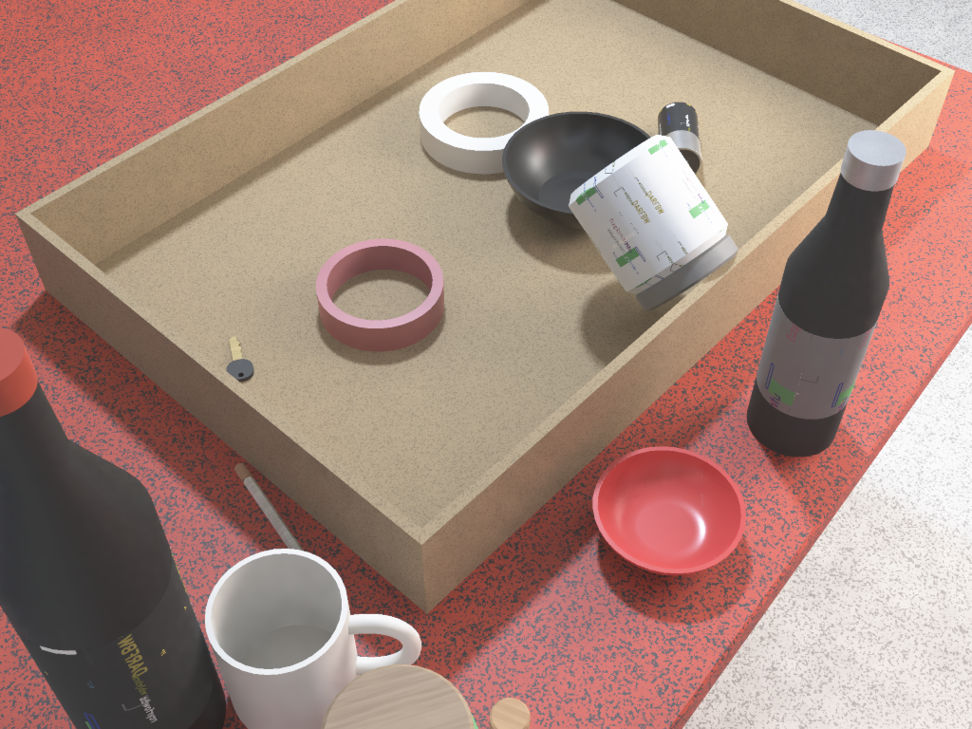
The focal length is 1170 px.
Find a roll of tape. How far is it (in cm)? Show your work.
Pixel: (382, 329)
Edges: (317, 295), (443, 295)
Span in the image = 443 - 317 = 126 px
True span: about 9.0 cm
Depth = focal length * true span / span in the image = 1170 * 9.0 / 126 = 83.6 cm
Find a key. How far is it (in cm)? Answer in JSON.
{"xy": [239, 363], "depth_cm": 81.6}
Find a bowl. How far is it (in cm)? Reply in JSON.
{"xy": [564, 158], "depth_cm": 95.1}
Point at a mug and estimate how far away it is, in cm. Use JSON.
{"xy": [288, 629], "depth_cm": 68.2}
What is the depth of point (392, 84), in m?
1.038
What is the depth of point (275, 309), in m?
0.855
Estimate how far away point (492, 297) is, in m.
0.863
